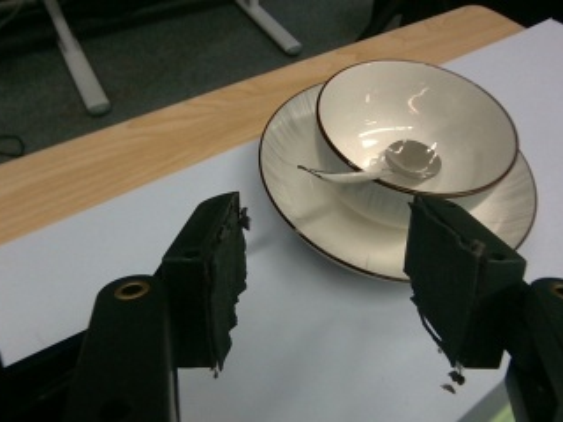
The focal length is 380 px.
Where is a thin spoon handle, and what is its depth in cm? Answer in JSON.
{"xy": [359, 176], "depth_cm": 18.9}
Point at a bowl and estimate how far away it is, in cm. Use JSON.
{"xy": [389, 101], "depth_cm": 25.6}
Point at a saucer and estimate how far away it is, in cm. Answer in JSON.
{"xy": [363, 243], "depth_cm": 23.6}
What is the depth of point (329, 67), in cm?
40.5
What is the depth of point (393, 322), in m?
0.22
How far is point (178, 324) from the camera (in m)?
0.08
